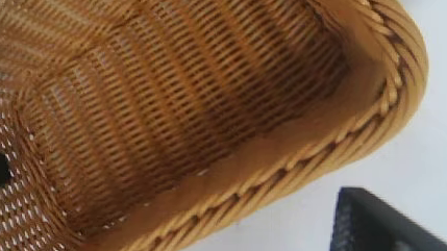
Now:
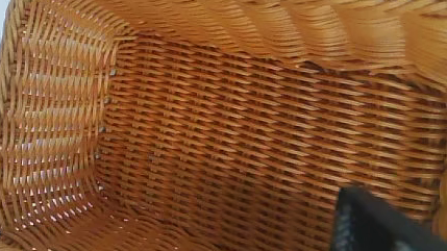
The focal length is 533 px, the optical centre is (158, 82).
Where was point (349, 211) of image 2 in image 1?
on the gripper
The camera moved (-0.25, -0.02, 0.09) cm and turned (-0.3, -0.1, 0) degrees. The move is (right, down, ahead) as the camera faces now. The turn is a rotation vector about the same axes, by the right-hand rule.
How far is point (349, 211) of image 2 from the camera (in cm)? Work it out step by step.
Match in image 1: it moves with the camera, so can't triangulate
Depth ≈ 11.2 cm
